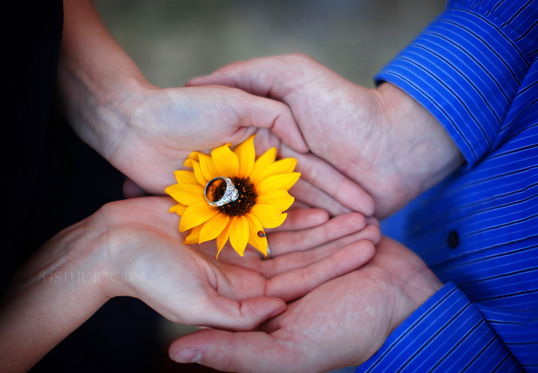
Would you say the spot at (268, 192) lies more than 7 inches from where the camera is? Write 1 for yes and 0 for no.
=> 1
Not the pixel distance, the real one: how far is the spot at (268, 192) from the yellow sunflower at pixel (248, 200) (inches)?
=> 0.5 inches.
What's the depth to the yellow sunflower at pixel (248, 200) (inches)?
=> 9.4 inches.
